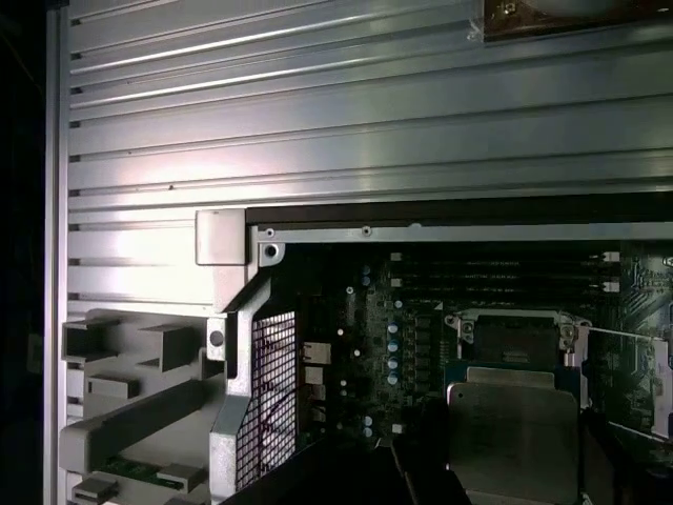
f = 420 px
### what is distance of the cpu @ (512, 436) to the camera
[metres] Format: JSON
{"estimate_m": 0.153}

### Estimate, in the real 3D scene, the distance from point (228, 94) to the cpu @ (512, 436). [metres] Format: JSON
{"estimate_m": 0.362}

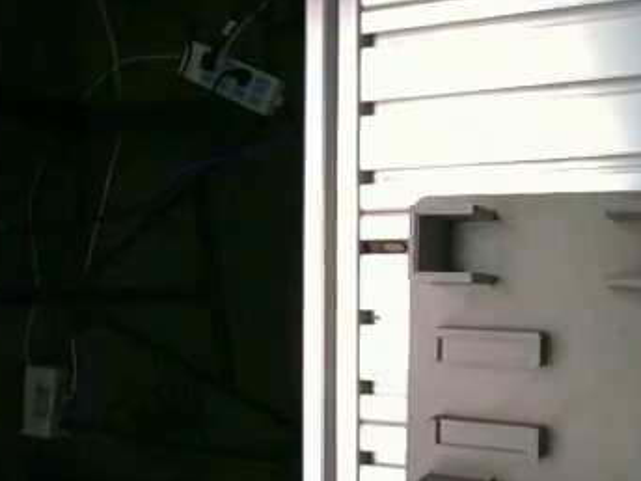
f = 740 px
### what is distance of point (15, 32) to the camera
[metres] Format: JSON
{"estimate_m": 1.827}

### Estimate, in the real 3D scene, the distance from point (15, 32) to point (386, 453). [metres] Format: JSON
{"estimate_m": 1.723}

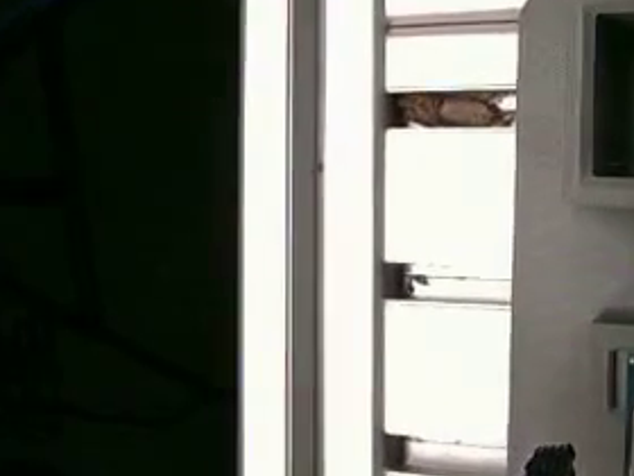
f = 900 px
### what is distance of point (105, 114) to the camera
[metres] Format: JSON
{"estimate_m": 1.179}

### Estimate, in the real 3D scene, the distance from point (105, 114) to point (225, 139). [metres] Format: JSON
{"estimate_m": 0.188}

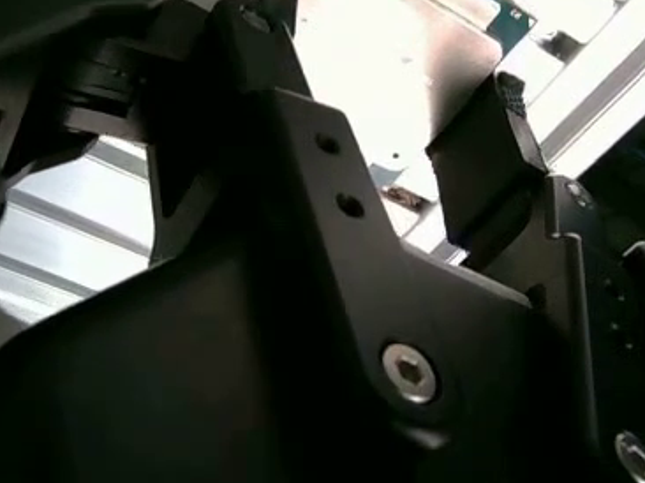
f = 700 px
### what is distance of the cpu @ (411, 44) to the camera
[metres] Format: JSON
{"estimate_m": 0.149}

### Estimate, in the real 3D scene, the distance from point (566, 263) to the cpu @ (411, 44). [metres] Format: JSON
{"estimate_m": 0.066}

